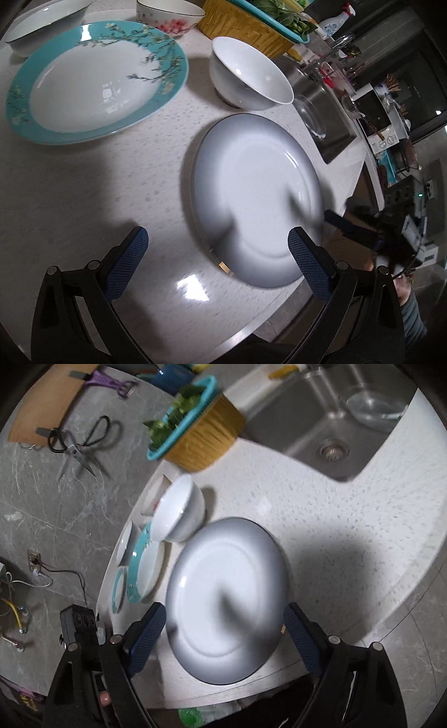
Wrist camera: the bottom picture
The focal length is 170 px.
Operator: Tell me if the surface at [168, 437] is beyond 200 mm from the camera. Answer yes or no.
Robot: Yes.
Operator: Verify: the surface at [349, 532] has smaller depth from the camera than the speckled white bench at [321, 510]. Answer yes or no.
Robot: Yes.
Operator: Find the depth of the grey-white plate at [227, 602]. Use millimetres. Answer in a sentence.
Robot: It's roughly 206 mm from the lens.
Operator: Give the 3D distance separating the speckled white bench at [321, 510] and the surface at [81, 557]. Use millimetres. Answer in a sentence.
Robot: I'd say 855 mm.
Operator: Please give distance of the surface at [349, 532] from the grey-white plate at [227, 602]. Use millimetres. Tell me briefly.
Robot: Estimated: 158 mm.
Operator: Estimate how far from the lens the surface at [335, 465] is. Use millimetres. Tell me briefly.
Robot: Estimated at 358 mm.
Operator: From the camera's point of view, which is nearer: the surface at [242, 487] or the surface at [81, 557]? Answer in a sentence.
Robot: I'd say the surface at [242, 487].
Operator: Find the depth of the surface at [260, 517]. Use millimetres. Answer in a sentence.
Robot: The surface at [260, 517] sits about 212 mm away.
